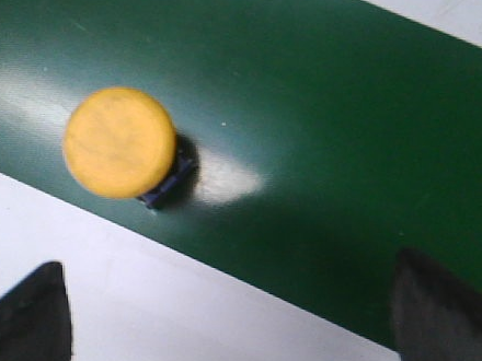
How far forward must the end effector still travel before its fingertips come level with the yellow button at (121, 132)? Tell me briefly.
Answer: Roughly 0.063 meters ahead of the tips.
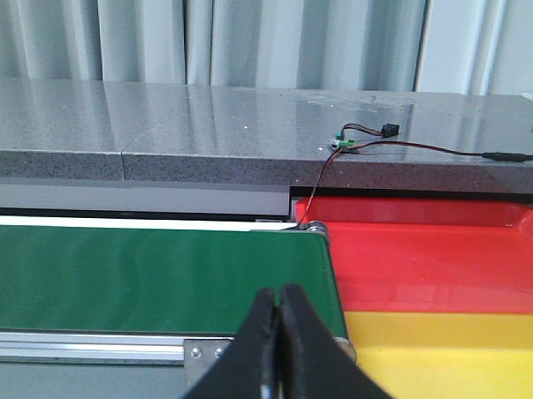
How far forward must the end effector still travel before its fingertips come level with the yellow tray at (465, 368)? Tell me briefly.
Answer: Roughly 0.189 meters ahead of the tips.
